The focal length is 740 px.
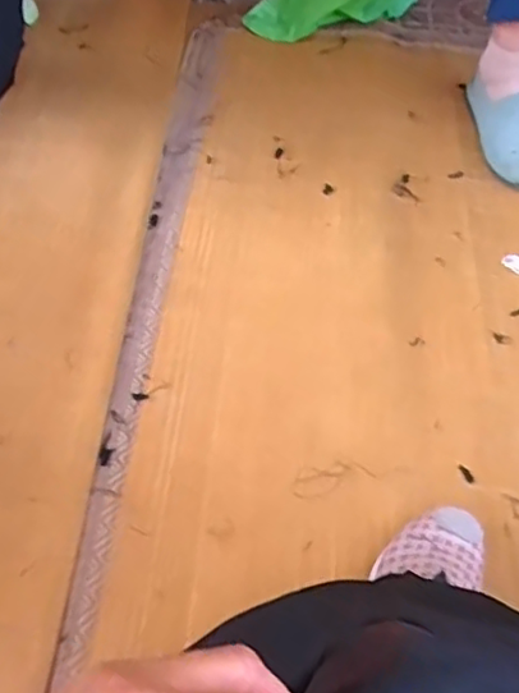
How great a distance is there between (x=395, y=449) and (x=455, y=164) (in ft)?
1.59

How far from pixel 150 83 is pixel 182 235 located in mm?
338

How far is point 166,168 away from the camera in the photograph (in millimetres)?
1029

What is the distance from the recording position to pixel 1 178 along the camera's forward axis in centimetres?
97.4

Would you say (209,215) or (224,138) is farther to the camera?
(224,138)

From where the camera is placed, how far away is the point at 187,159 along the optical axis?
104.1 cm

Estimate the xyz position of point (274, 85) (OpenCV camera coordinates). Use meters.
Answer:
(0.023, -0.419, 1.163)

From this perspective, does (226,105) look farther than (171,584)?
Yes

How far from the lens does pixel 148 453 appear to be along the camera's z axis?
2.517 ft

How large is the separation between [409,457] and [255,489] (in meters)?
0.17

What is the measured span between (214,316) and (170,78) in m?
0.49

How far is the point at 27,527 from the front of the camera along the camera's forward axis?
717 millimetres

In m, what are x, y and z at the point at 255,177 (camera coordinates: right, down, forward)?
(-0.007, -0.239, 1.029)

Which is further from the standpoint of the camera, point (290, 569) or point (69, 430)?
point (69, 430)

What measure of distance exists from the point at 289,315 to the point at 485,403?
238mm

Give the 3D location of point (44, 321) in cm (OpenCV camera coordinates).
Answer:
(-25.5, -3.0, 86.2)

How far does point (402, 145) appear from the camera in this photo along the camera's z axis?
1084mm

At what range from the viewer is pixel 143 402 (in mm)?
805

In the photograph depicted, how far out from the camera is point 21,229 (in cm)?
94.5

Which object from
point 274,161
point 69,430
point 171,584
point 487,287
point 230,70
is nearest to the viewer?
point 171,584

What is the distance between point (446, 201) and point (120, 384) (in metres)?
0.52

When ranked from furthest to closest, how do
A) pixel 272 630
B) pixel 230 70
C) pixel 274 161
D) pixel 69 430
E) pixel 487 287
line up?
pixel 230 70 > pixel 274 161 > pixel 487 287 > pixel 69 430 > pixel 272 630

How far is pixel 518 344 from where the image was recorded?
0.88 metres
